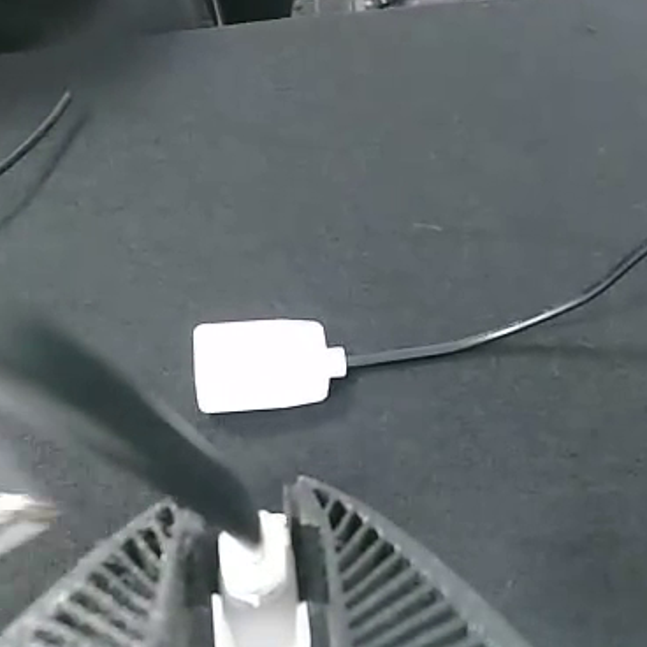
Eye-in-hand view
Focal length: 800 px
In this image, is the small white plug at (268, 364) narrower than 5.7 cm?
Yes.
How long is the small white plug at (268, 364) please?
~5.5 cm.
